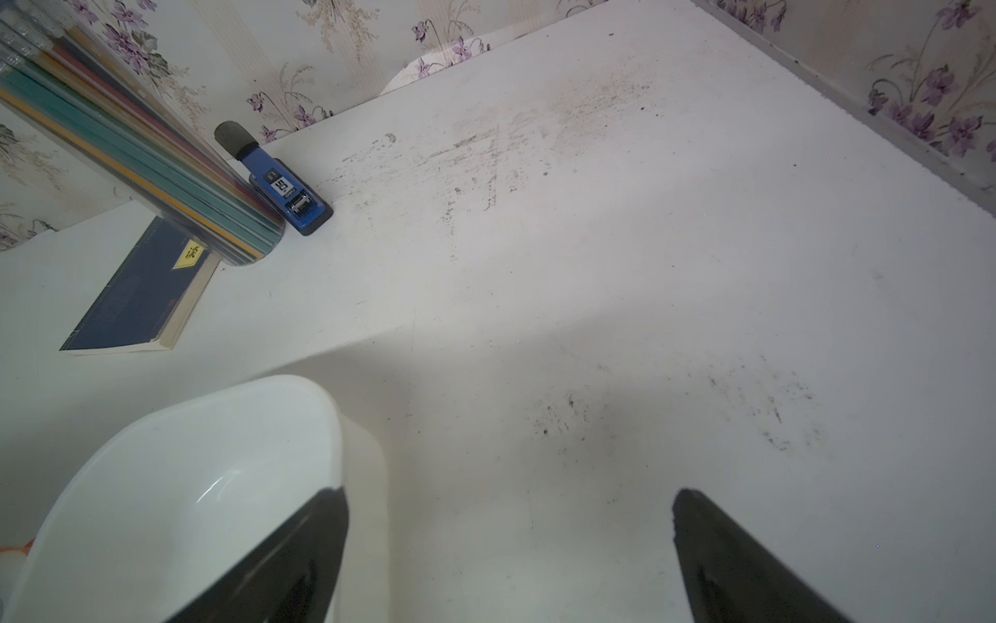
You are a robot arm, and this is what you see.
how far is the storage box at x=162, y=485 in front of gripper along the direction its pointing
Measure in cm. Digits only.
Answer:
7.3
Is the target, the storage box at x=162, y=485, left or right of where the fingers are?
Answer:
left
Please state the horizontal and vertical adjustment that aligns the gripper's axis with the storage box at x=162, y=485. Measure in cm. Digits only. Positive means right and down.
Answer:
(-19.5, 8.5)
